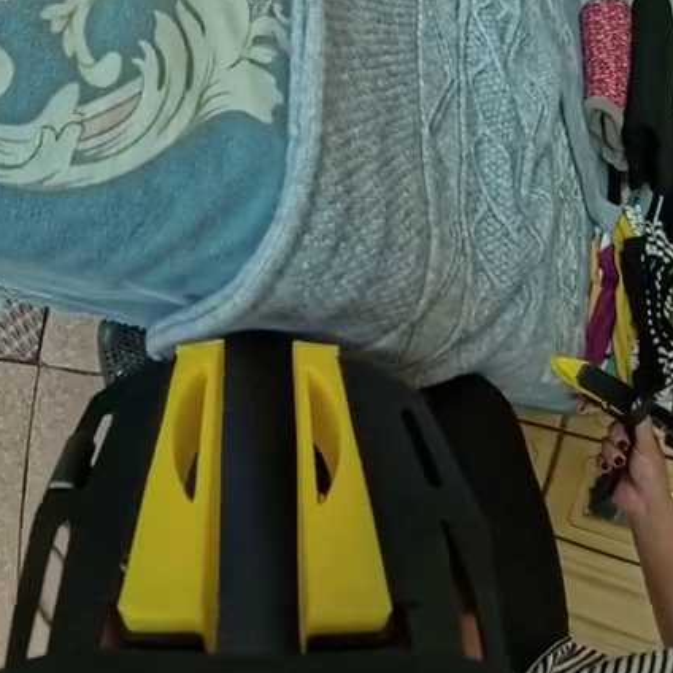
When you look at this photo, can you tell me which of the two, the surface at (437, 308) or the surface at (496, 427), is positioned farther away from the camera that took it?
the surface at (496, 427)
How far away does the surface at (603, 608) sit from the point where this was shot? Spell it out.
fifty-eight inches
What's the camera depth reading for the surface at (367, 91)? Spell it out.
ten inches
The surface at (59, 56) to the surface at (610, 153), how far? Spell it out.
fifty inches
